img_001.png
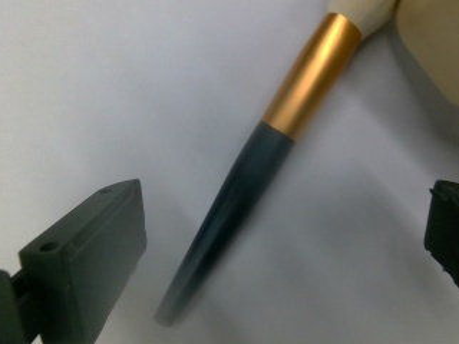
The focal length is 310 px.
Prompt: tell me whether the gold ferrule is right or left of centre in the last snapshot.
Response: Right.

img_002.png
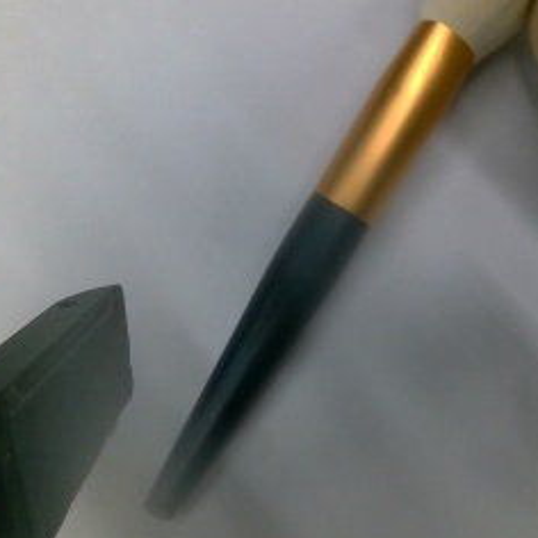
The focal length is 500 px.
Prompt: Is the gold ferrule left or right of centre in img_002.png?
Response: Right.

